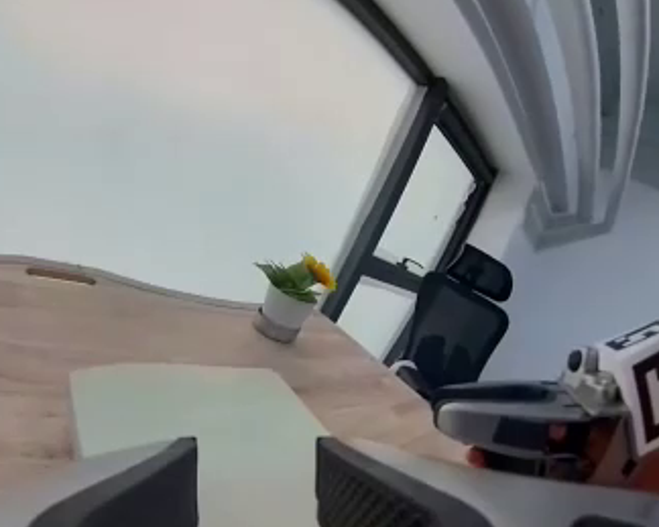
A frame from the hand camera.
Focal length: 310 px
spatial distance the board near (167, 395) to the spot at pixel (84, 94) - 0.80 m
nearer item, the spot at pixel (397, 82) vs the board near (167, 395) - The board near (167, 395)
camera range to the spot at pixel (517, 141) - 1.48 m
distance camera to the spot at pixel (84, 94) - 0.57 m
viewer distance to the spot at pixel (198, 188) - 0.88 m
depth to the spot at pixel (493, 275) - 1.40 m
the spot at pixel (334, 147) observed depth - 1.17 m
distance between the spot at pixel (493, 275) and the spot at pixel (517, 141) - 0.71 m
